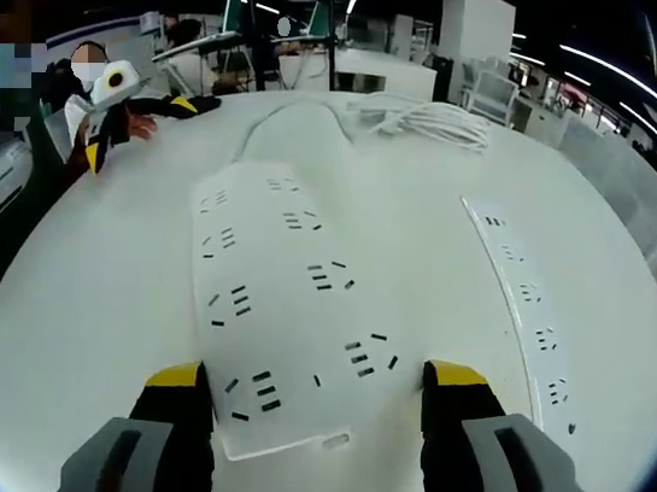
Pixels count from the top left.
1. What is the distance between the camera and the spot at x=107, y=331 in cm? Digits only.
11.7
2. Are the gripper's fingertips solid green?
No, they're black with yellow tips.
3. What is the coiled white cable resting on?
It's resting on the white tabletop, near the back edge.
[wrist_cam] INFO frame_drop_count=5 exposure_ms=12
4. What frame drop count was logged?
5 frames
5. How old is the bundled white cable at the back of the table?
Can't tell the cable's age from a photo.
